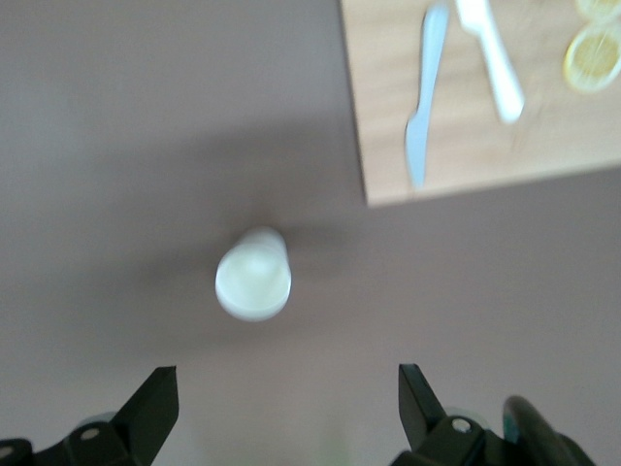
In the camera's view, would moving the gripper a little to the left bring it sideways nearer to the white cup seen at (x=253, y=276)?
Yes.

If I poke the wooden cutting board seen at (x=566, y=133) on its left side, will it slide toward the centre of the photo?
No.

